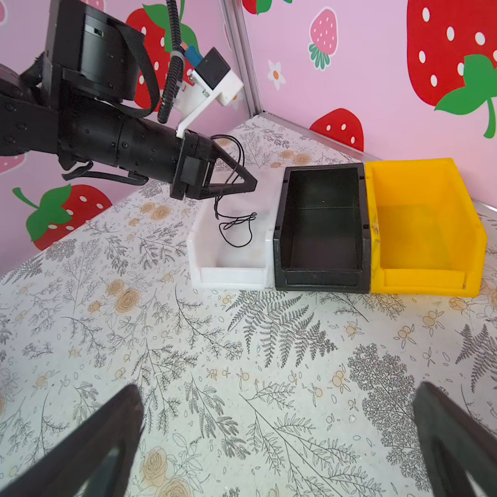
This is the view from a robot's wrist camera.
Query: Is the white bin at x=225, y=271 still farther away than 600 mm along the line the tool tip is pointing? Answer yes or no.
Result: No
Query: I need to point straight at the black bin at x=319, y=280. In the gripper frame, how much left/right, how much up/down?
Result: 5.7 cm to the right, 11.6 cm down
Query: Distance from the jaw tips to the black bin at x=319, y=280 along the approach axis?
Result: ~23.9 cm
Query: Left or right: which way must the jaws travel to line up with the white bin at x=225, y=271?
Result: Left
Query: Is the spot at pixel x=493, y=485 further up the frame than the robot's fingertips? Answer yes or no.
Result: No
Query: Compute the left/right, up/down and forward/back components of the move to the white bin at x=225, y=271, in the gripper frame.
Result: 6.9 cm to the left, 12.0 cm down, 26.5 cm forward
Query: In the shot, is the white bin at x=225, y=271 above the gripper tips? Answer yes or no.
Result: Yes
